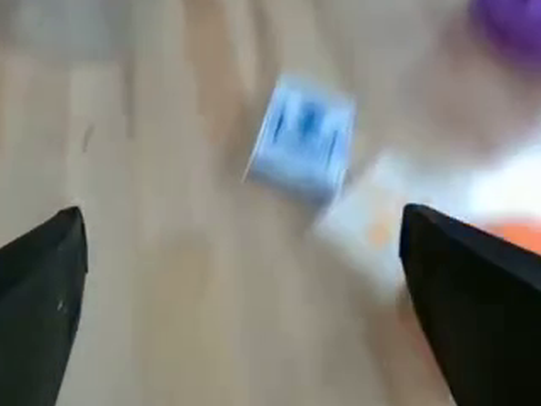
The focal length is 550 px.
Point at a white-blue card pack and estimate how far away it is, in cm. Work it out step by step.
Pixel: (301, 149)
Edge pixels: (263, 124), (348, 153)
Apparent size = √((348 − 263)² + (153 − 124)²) = 90 px
True size ≈ 6.4 cm
Distance from the camera = focal length × true size ÷ apparent size = 550 × 6.4 ÷ 90 = 39.1 cm
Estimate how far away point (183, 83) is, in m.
0.42
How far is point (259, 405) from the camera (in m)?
0.28
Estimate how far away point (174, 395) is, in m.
0.28
